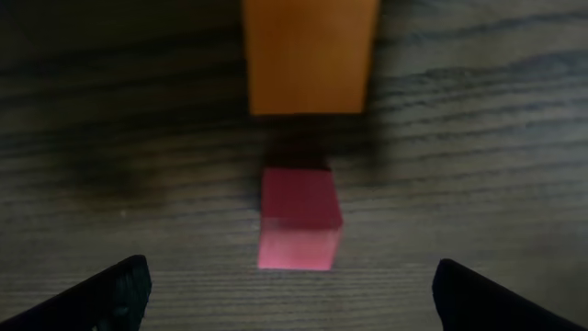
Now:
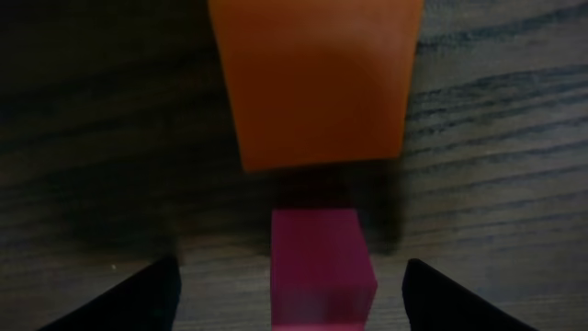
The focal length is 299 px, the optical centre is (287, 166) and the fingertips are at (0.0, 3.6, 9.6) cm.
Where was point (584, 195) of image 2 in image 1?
[507, 172]
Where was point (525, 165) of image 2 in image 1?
[463, 144]
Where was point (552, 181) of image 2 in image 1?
[483, 159]
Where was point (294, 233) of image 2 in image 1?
[281, 184]
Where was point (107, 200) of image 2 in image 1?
[128, 150]
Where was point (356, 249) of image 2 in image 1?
[329, 199]
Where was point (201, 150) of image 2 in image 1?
[211, 110]
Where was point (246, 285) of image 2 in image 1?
[235, 238]
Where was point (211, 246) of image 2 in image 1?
[210, 199]
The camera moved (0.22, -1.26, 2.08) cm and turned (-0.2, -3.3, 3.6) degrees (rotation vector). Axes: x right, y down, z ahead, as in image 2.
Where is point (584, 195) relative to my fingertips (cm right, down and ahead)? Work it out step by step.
Match in image 1: (507, 172)
Lens distortion: small
With the camera's turn undone = (507, 172) rotated by (0.2, 3.3, -3.6) degrees = (535, 156)
Shift in x = 535 - 584 = -49 px
Pixels from centre = 535 - 287 = 248 px
Depth = (focal length × move right - pixels from centre × move ahead) / shift = (299 × 0.22 - 248 × 2.08) / (-49) = (65.78 - 515.84) / (-49) = -450.06 / (-49) = 9.2 cm
Right of the camera = (x - centre x) × depth / focal length = (584 - 287) × 9.2 / 299 = 9.1 cm
Down from the camera = (y - centre y) × depth / focal length = (195 - 166) × 9.2 / 299 = 0.9 cm
Offset = (right, down, depth) - fingertips = (9.1, 0.9, 9.2) - (0.0, 3.6, 9.6) = (9.1, -2.7, -0.4) cm
Is that point where the fingertips would close? no
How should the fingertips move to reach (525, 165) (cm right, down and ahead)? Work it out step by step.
Match in image 1: (463, 144)
Lens distortion: small
With the camera's turn undone = (463, 144) rotated by (0.2, 3.3, -3.6) degrees = (485, 130)
Shift in x = 485 - 525 = -40 px
Pixels from centre = 485 - 287 = 198 px
Depth = (focal length × move right - pixels from centre × move ahead) / shift = (299 × 0.22 - 198 × 2.08) / (-40) = (65.78 - 411.84) / (-40) = -346.06 / (-40) = 8.7 cm
Right of the camera = (x - centre x) × depth / focal length = (525 - 287) × 8.7 / 299 = 6.9 cm
Down from the camera = (y - centre y) × depth / focal length = (165 - 166) × 8.7 / 299 = 0.0 cm
Offset = (right, down, depth) - fingertips = (6.9, 0.0, 8.7) - (0.0, 3.6, 9.6) = (6.9, -3.6, -0.9) cm
Is that point where the fingertips would close? no
